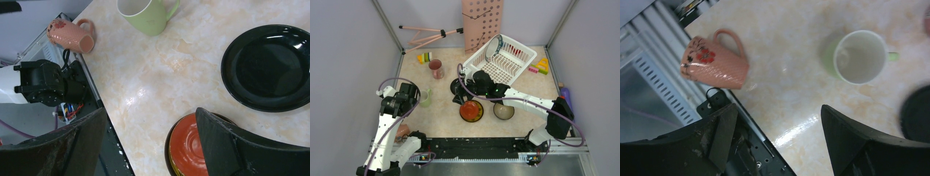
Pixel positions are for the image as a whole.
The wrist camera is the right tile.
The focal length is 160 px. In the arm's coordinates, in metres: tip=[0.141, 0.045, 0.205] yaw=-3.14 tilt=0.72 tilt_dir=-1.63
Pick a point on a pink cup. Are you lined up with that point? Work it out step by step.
Pink cup: at (713, 64)
Where the gripper would land if it went straight down: (773, 83)
Error right in the image ~ -0.100 m
Error up in the image ~ 0.040 m
Image right, in the arm's axes = (cos(yaw), sin(yaw)) = (cos(-3.14), sin(-3.14)) = (-1.000, -0.002)
Image up, in the arm's axes = (-sin(yaw), cos(yaw)) = (0.002, -1.000)
Move = error right * image right + error up * image up = -0.100 * (-1.000, -0.002) + 0.040 * (0.002, -1.000) = (0.100, -0.040) m
Goal = tip + move = (0.141, 0.045) + (0.100, -0.040) = (0.241, 0.005) m
Distance to move = sqrt(0.100**2 + (-0.040)**2) = 0.108 m
Lined up (within 0.02 m)? 0.108 >= 0.02, so no
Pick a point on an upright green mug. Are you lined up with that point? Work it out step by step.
Upright green mug: at (859, 56)
Where the gripper would land if it went straight down: (773, 83)
Error right in the image ~ 0.170 m
Error up in the image ~ 0.056 m
Image right, in the arm's axes = (cos(yaw), sin(yaw)) = (cos(-3.14), sin(-3.14)) = (-1.000, -0.002)
Image up, in the arm's axes = (-sin(yaw), cos(yaw)) = (0.002, -1.000)
Move = error right * image right + error up * image up = 0.170 * (-1.000, -0.002) + 0.056 * (0.002, -1.000) = (-0.170, -0.056) m
Goal = tip + move = (0.141, 0.045) + (-0.170, -0.056) = (-0.029, -0.011) m
Distance to move = sqrt((-0.170)**2 + (-0.056)**2) = 0.179 m
Lined up (within 0.02 m)? 0.179 >= 0.02, so no
